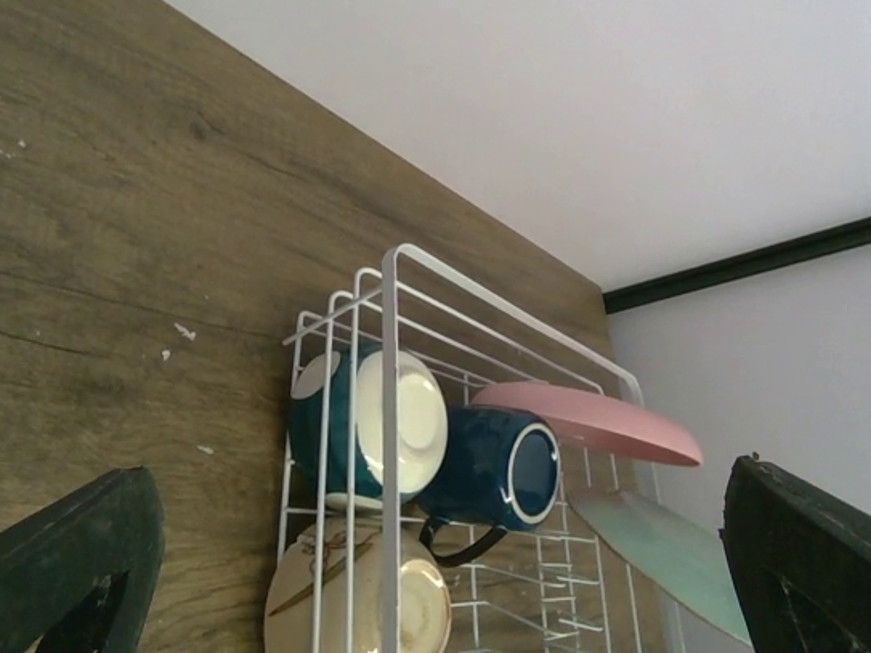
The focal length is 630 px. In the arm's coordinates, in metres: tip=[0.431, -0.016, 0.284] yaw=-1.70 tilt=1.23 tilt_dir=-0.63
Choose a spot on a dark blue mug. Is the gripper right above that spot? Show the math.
Dark blue mug: at (498, 477)
Where the gripper would land: left of the image
Error right in the image ≈ 0.296 m
Error up in the image ≈ 0.083 m
Image right, in the arm's axes = (cos(yaw), sin(yaw)) = (cos(-1.70), sin(-1.70)) = (-0.129, -0.992)
Image up, in the arm's axes = (-sin(yaw), cos(yaw)) = (0.992, -0.129)
Move = error right · image right + error up · image up = 0.296 · (-0.129, -0.992) + 0.083 · (0.992, -0.129) = (0.044, -0.304) m
New position = tip + move = (0.431, -0.016) + (0.044, -0.304) = (0.475, -0.320) m
Length of the move = √(0.044² + (-0.304)²) = 0.307 m
Lined up (within 0.02 m)? 0.307 ≥ 0.02, so no
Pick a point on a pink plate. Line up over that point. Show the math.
Pink plate: at (586, 419)
Where the gripper would land: left of the image
Error right in the image ≈ 0.347 m
Error up in the image ≈ 0.127 m
Image right, in the arm's axes = (cos(yaw), sin(yaw)) = (cos(-1.70), sin(-1.70)) = (-0.129, -0.992)
Image up, in the arm's axes = (-sin(yaw), cos(yaw)) = (0.992, -0.129)
Move = error right · image right + error up · image up = 0.347 · (-0.129, -0.992) + 0.127 · (0.992, -0.129) = (0.081, -0.361) m
New position = tip + move = (0.431, -0.016) + (0.081, -0.361) = (0.512, -0.377) m
Length of the move = √(0.081² + (-0.361)²) = 0.370 m
Already lined up (within 0.02 m)? 0.370 ≥ 0.02, so no
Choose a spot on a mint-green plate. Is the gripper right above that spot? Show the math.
Mint-green plate: at (653, 539)
Where the gripper would land: left of the image
Error right in the image ≈ 0.386 m
Error up in the image ≈ 0.045 m
Image right, in the arm's axes = (cos(yaw), sin(yaw)) = (cos(-1.70), sin(-1.70)) = (-0.129, -0.992)
Image up, in the arm's axes = (-sin(yaw), cos(yaw)) = (0.992, -0.129)
Move = error right · image right + error up · image up = 0.386 · (-0.129, -0.992) + 0.045 · (0.992, -0.129) = (-0.005, -0.389) m
New position = tip + move = (0.431, -0.016) + (-0.005, -0.389) = (0.426, -0.405) m
Length of the move = √((-0.005)² + (-0.389)²) = 0.389 m
Lined up (within 0.02 m)? 0.389 ≥ 0.02, so no
